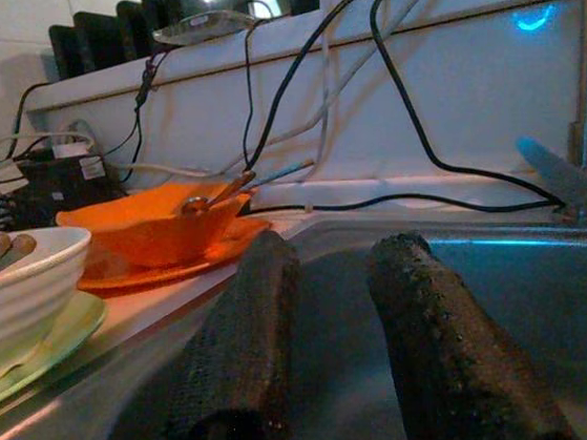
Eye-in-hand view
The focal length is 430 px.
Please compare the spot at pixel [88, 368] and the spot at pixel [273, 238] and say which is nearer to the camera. spot at pixel [273, 238]
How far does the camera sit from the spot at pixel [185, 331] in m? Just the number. 0.300
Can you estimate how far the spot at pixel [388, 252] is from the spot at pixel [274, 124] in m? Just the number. 0.491
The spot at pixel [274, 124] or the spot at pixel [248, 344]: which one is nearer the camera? spot at pixel [248, 344]
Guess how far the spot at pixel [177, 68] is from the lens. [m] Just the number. 0.609
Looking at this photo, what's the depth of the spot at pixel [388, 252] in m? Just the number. 0.090
